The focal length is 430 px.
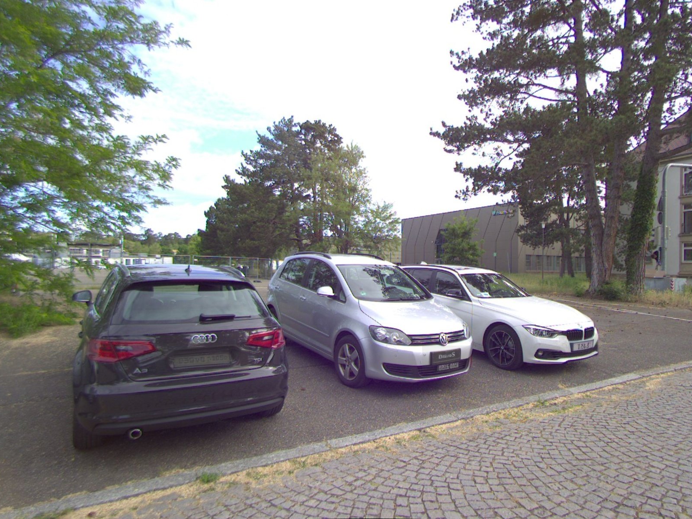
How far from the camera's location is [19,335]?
726 cm

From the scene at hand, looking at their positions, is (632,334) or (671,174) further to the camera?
(671,174)

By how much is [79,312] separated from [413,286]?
26.2 feet

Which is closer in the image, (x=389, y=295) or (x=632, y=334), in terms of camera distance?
(x=389, y=295)

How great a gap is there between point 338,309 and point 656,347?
20.5 ft

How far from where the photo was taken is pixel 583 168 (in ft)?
60.4

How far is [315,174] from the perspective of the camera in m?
48.8

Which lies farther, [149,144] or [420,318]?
[149,144]

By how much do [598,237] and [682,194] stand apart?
2952cm

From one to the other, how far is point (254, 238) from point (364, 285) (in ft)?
129

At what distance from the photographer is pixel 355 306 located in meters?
5.33

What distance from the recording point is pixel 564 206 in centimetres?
3895

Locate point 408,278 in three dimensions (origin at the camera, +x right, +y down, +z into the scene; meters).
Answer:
(0.96, 0.28, 6.46)

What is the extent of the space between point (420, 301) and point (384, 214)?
40528 millimetres

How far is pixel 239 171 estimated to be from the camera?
169 feet

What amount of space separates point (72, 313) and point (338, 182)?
36.4 m

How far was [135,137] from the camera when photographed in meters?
8.56

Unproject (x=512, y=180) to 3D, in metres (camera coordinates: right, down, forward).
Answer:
(6.09, -2.77, 15.23)

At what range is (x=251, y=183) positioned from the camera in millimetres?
49255

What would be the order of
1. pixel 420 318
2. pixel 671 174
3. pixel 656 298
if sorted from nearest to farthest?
pixel 420 318, pixel 656 298, pixel 671 174

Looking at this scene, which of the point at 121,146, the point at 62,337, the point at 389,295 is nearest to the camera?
the point at 389,295

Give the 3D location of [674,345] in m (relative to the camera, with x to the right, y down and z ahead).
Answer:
(6.24, 1.57, 7.68)

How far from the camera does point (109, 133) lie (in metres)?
8.61
